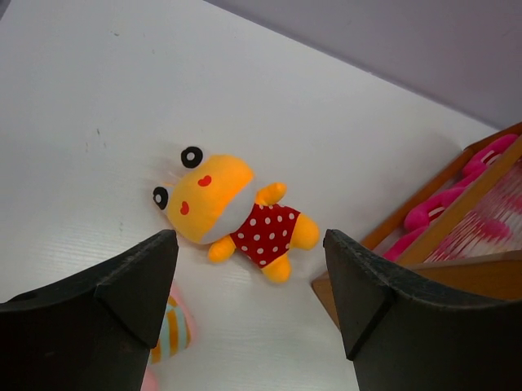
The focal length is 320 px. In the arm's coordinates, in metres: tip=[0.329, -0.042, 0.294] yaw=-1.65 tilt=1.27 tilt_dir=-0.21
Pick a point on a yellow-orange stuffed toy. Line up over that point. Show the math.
Yellow-orange stuffed toy: pixel (216, 207)
Where the gripper would land: (175, 286)
Gap right in the image: about 0.028 m
Gap up in the image: about 0.079 m
Image right, in the arm's axes = (cos(yaw), sin(yaw)) = (cos(-1.65), sin(-1.65)) = (-0.079, -0.997)
Image up, in the arm's axes = (-sin(yaw), cos(yaw)) = (0.997, -0.079)
Move = gap right * image right + gap up * image up = 0.028 * (-0.079, -0.997) + 0.079 * (0.997, -0.079) = (0.077, -0.034) m
Target = tip + move = (0.329, -0.042) + (0.077, -0.034) = (0.406, -0.076) m
Distance to move = sqrt(0.077^2 + (-0.034)^2) = 0.084 m
Lined up to begin with (within 0.02 m)? 0.084 >= 0.02, so no
